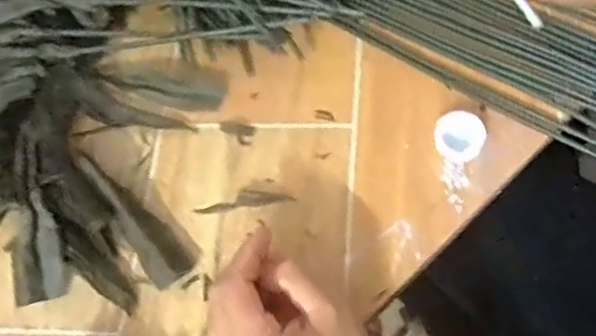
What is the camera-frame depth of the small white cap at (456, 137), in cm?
38.3
